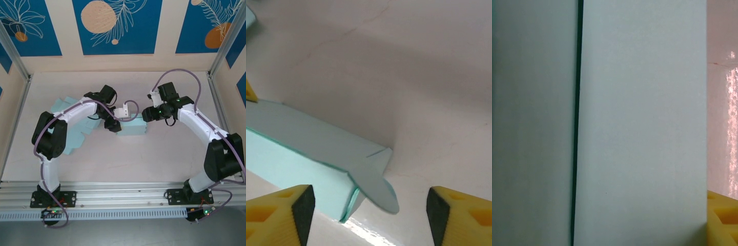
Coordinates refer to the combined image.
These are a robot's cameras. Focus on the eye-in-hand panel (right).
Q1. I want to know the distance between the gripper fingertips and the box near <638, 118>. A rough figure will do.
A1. 5 centimeters

